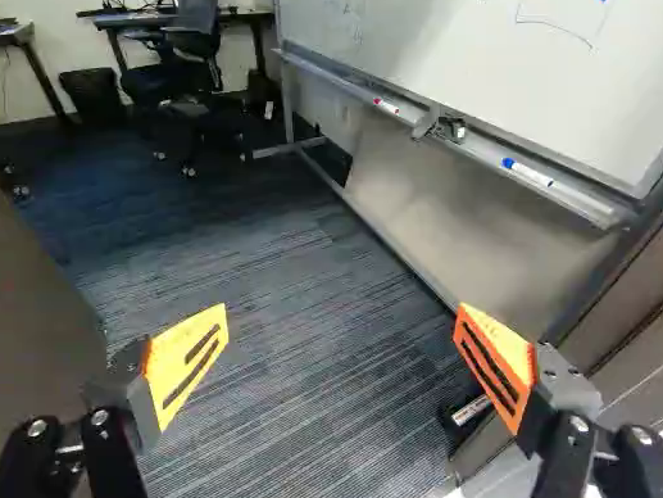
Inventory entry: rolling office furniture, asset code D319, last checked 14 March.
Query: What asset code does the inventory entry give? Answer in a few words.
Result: Asset code D319
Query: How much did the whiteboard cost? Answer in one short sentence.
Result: The photo can't tell me what the whiteboard cost.
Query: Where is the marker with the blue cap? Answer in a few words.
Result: On the whiteboard's tray
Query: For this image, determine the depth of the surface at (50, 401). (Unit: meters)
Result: 0.69
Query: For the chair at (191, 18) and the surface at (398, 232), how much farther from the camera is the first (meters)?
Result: 0.24
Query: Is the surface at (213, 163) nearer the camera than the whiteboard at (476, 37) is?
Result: Nope
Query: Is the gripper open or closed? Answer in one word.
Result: Open
